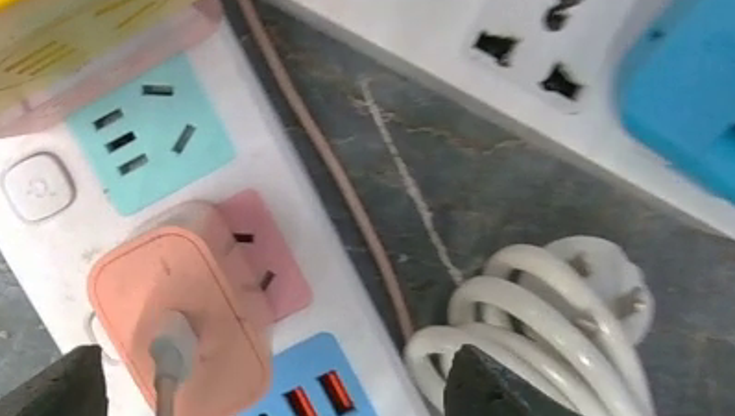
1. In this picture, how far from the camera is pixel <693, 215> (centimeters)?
about 21.3 cm
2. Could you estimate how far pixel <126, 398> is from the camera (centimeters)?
about 20.3 cm
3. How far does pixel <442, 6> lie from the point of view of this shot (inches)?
about 7.8 in
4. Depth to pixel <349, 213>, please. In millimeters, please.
about 235 mm
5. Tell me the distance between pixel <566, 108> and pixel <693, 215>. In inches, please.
about 1.7 in
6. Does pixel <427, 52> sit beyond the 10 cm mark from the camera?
yes
